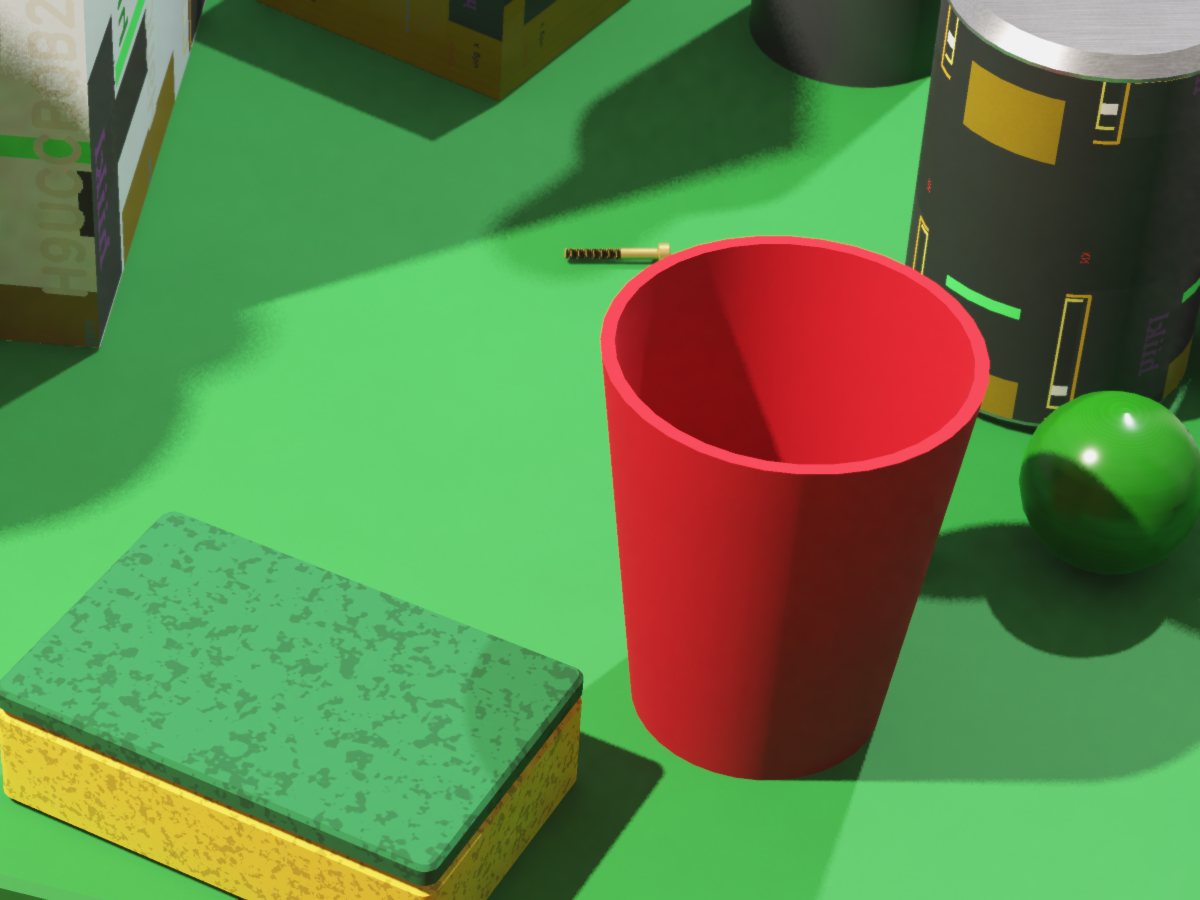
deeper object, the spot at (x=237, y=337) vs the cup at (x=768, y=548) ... spot at (x=237, y=337)
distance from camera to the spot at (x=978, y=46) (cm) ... 79.1
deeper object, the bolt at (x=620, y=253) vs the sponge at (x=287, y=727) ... bolt
